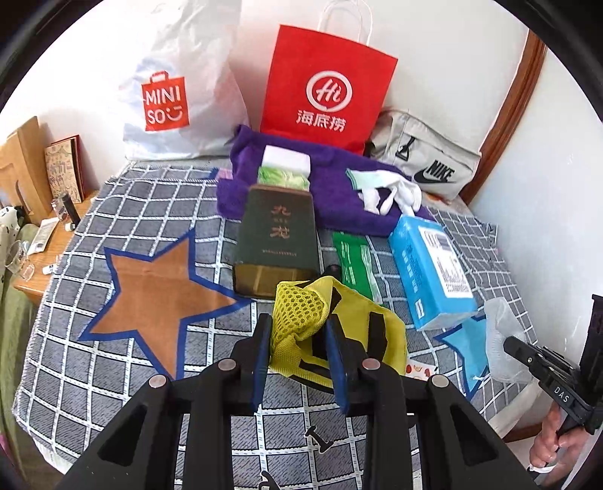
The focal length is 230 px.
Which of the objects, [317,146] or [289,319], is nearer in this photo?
[289,319]

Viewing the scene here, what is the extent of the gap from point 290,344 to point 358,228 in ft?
0.850

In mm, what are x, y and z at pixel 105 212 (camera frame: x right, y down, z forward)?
(-289, -74, 253)

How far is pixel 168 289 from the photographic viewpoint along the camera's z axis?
0.222 meters

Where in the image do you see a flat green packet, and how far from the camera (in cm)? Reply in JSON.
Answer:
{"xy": [356, 264], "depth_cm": 30.5}

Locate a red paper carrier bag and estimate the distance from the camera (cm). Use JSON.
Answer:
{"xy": [328, 87], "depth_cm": 33.5}

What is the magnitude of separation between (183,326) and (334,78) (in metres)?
0.451

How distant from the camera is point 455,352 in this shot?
0.815 ft

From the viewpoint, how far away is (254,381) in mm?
72

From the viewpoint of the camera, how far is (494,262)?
0.424 meters

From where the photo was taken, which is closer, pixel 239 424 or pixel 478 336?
pixel 239 424

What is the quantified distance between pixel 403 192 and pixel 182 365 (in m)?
0.418

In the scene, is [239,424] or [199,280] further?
[199,280]

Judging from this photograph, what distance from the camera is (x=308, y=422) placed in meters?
0.175

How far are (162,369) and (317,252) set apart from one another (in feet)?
0.616

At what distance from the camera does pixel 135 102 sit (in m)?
0.244

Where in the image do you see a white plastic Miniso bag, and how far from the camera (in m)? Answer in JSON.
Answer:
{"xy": [170, 102], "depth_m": 0.250}

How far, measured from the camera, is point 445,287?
24.1 cm

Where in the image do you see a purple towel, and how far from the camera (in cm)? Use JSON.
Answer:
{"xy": [335, 196], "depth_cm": 38.5}

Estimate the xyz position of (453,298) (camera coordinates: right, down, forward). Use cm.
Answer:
(19.1, 4.5, 23.5)

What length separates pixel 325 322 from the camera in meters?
0.113
